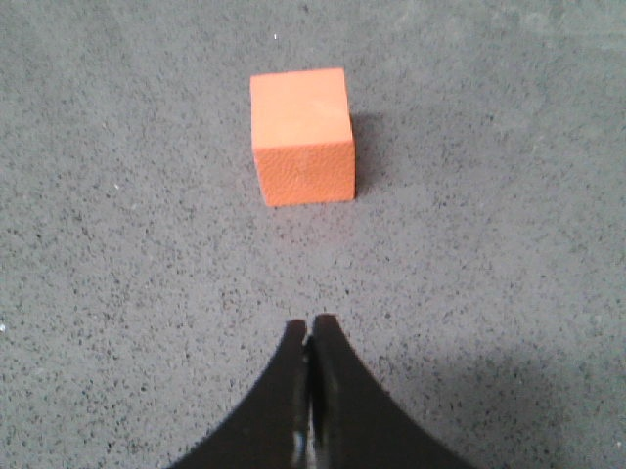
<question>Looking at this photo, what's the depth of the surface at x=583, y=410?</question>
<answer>Somewhere near 243 millimeters.</answer>
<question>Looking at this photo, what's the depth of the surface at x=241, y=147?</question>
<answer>Somewhere near 355 millimeters.</answer>
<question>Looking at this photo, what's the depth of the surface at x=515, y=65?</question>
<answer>Somewhere near 386 millimeters.</answer>
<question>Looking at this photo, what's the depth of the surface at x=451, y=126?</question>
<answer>Somewhere near 354 millimeters.</answer>
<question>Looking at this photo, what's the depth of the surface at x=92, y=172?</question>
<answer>Somewhere near 348 millimeters.</answer>
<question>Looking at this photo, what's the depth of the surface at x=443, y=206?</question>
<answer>Somewhere near 315 millimeters.</answer>
